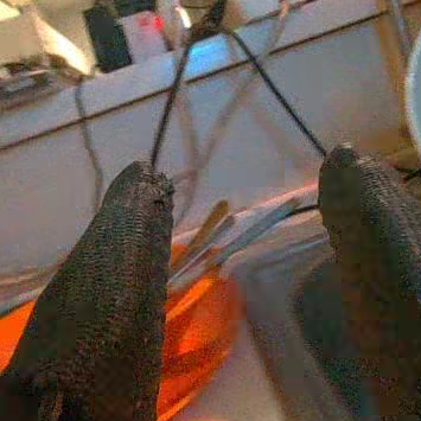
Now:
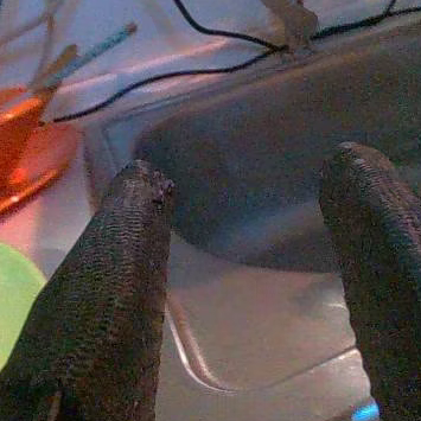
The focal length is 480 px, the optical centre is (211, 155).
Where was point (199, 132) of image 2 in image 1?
hidden
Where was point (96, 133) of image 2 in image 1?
[247, 280]
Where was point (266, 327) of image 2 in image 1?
out of view
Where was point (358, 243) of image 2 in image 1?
on the gripper
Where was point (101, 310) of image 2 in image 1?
on the gripper
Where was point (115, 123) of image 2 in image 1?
[263, 268]
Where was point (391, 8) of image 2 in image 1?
out of view
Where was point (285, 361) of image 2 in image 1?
out of view
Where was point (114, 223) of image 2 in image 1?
on the gripper
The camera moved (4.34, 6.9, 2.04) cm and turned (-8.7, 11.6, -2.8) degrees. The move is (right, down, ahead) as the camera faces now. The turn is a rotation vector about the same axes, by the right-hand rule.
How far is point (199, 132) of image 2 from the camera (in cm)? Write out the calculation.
In image 1: hidden, so can't triangulate
Depth ~ 48.2 cm
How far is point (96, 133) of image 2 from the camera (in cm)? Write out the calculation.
In image 1: (247, 280)
Lens distortion: small
Without the rotation = (247, 280) rotated by (8.7, -11.6, 2.8) degrees = (145, 204)
Parallax in y = 204 - 133 = 71 px
Pixels from centre = 204 - 155 = 49 px
Depth = (focal length * move down - pixels from centre * move ahead) / parallax = (480 * 6.9 - 49 * 2.04) / 71 = (3312 - 99.96) / 71 = 3212.04 / 71 = 45.2 cm
